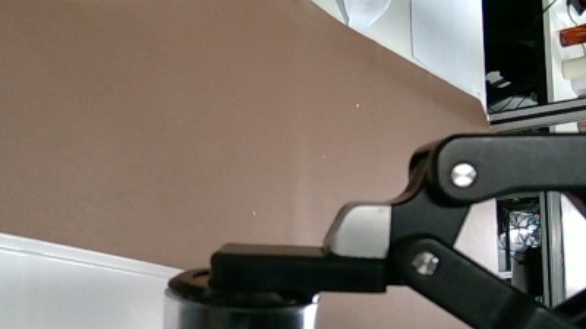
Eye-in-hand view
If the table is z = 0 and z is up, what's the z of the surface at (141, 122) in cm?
It's 0.0 cm up.
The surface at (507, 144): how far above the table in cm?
It's 38.2 cm up.
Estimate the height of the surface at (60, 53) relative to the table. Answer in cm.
It's 0.0 cm up.
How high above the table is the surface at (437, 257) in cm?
Its height is 36.9 cm.
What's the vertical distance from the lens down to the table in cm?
The camera is at 42.3 cm.
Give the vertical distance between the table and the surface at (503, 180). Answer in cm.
It's 38.1 cm up.
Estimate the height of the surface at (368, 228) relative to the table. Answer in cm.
Its height is 35.5 cm.
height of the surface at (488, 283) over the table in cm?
It's 37.9 cm up.
